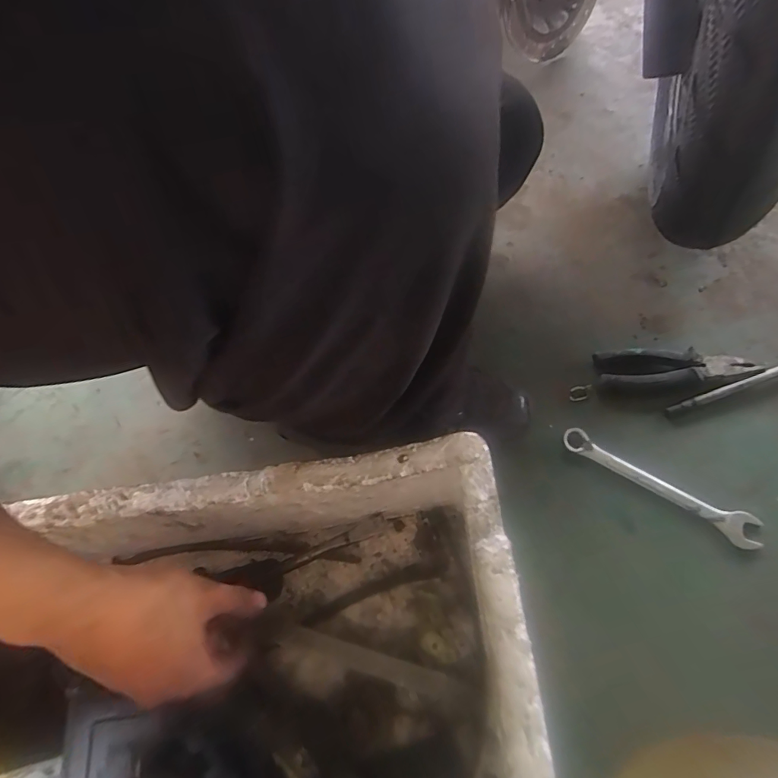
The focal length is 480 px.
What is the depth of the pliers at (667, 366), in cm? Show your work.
Edge pixels: (594, 369), (764, 366)
Real size parallel to the image plane: about 19.0 cm
Size in the image = sqrt((764 - 594)^2 + (369 - 366)^2) = 170 px
Distance = focal length * real size / size in the image = 480 * 19.0 / 170 = 53.6 cm
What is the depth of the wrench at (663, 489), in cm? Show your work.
Edge pixels: (563, 444), (761, 543)
Real size parallel to the image plane: about 22.5 cm
Size in the image = sqrt((761 - 563)^2 + (543 - 444)^2) = 221 px
Distance = focal length * real size / size in the image = 480 * 22.5 / 221 = 48.9 cm
